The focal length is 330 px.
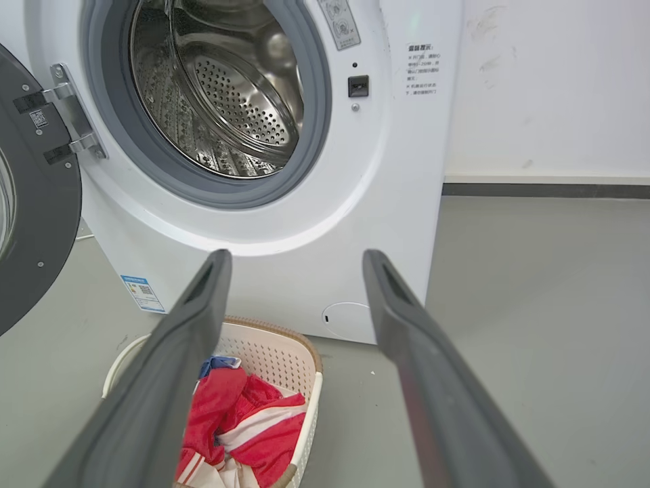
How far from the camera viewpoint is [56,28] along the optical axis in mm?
388

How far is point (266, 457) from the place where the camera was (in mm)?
484

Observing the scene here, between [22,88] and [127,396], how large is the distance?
529mm

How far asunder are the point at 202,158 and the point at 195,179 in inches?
3.58

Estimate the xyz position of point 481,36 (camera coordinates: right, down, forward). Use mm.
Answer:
(360, -482, 800)

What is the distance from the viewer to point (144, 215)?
551 millimetres

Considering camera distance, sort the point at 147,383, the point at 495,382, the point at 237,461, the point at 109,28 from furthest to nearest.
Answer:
the point at 495,382
the point at 237,461
the point at 109,28
the point at 147,383

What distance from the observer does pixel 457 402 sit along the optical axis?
0.218ft

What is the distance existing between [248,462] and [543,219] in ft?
2.960

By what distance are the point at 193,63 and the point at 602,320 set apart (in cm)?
100.2

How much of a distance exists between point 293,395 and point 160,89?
68.3 cm

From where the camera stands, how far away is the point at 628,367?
59.9 centimetres

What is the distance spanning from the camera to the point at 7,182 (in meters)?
0.383

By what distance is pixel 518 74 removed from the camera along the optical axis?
2.738 feet

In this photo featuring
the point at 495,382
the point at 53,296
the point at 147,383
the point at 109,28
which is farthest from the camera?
the point at 53,296

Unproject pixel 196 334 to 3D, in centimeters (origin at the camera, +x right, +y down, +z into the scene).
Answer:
(-3.3, 2.3, 8.2)

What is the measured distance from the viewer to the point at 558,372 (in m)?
0.604

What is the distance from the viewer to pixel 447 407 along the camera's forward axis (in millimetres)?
66

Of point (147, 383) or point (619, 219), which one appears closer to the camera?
point (147, 383)

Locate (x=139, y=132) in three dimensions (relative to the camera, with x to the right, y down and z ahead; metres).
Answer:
(-0.292, -0.175, 0.497)

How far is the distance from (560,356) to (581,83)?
63.5 cm

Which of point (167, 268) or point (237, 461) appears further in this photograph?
point (167, 268)

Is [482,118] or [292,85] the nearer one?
[292,85]
